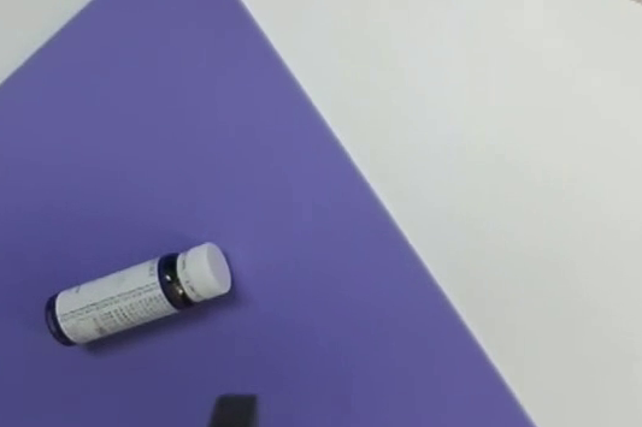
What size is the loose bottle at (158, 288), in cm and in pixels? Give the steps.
Physical size: about 8.1 cm
Edge pixels: (49, 327), (227, 264)
Apparent size = sqrt((227 - 49)^2 + (327 - 264)^2) = 189 px
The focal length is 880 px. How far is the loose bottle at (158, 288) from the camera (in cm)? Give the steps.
Depth = focal length * physical size / apparent size = 880 * 8.1 / 189 = 37.7 cm
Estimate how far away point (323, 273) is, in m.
0.367
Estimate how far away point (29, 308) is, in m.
0.403
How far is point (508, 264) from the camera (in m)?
0.349
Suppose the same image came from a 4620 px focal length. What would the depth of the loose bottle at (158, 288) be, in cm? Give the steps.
Depth = focal length * physical size / apparent size = 4620 * 8.1 / 189 = 198.0 cm
